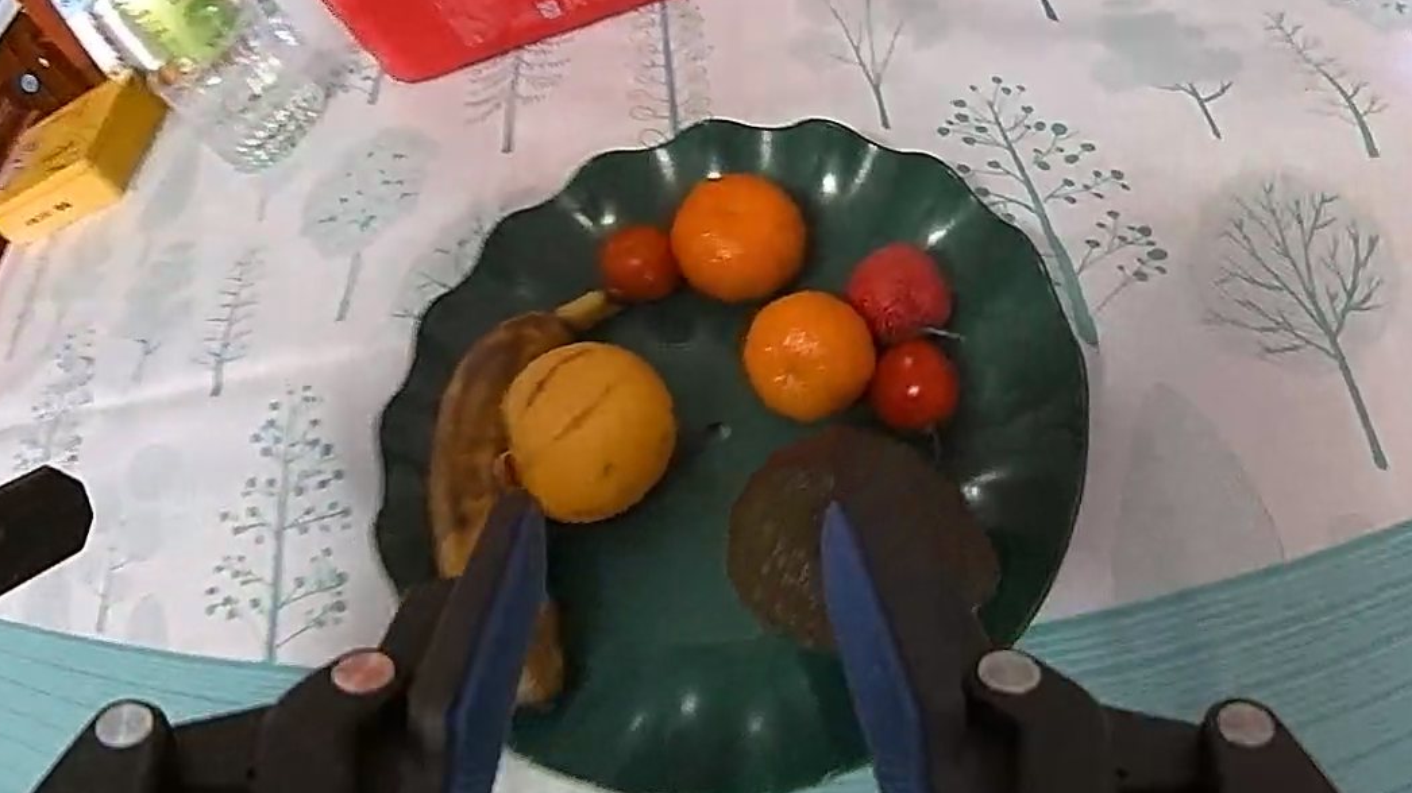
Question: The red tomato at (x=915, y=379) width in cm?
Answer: Probably around 2.7 cm.

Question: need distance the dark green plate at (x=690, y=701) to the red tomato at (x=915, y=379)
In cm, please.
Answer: Just about 11.8 cm.

